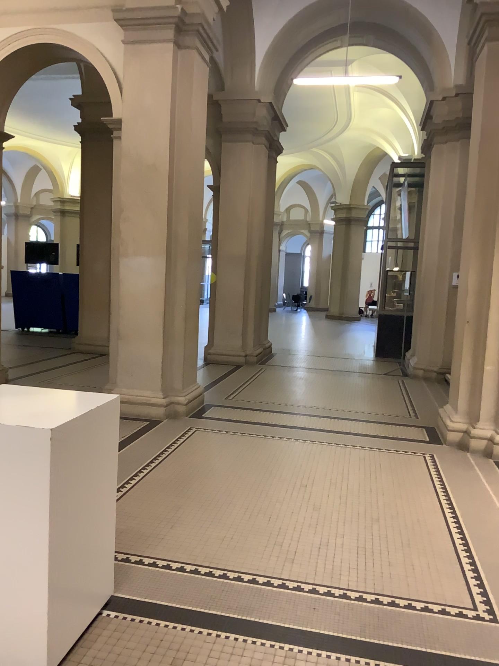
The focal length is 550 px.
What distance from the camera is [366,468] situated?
4.62m

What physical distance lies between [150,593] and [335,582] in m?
0.94

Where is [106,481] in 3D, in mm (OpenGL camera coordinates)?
(-640, -701, -2498)

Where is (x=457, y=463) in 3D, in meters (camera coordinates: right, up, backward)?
(1.82, -1.20, -4.83)

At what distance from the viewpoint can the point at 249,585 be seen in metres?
2.82

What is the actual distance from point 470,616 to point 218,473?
216 cm

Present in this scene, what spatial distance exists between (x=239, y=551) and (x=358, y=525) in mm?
865

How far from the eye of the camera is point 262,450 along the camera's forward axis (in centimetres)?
497

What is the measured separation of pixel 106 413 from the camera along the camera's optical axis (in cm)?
249

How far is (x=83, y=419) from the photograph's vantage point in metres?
2.27

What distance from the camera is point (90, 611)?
96.7 inches

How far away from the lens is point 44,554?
2.03 m

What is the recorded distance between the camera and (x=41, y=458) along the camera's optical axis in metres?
2.01

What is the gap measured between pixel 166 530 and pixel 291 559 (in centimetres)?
78

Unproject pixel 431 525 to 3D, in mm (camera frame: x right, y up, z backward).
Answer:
(1195, -1304, -3621)

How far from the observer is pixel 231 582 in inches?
112
